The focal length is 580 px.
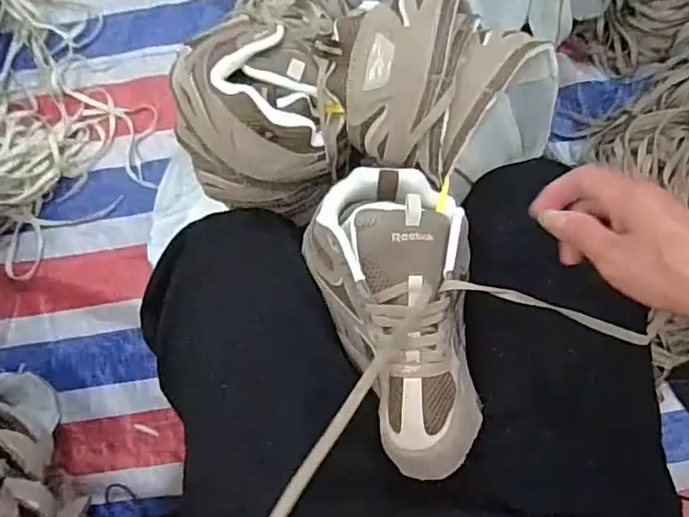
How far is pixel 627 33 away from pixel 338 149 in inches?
19.62

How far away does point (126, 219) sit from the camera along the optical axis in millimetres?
873

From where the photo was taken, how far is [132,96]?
0.90 metres

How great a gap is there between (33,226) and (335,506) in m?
0.66

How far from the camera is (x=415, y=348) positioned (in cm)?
42.1

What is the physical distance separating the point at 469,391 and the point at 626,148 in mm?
356

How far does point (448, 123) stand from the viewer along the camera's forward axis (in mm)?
454

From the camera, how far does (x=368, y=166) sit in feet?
1.58

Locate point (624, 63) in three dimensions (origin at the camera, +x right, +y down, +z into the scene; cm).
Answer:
(38.1, -25.9, 77.3)

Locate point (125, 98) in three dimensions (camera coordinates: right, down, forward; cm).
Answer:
(-30.2, -22.2, 89.7)

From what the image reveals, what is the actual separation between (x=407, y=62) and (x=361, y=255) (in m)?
0.14

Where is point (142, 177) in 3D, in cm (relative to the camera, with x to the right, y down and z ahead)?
(-27.8, -11.0, 88.1)

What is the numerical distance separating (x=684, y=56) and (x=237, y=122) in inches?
22.73

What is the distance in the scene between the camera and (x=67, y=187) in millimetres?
883

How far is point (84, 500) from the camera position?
745 mm

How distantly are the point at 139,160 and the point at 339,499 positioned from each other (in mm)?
624

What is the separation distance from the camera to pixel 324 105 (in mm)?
480

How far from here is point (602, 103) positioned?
76.6 centimetres
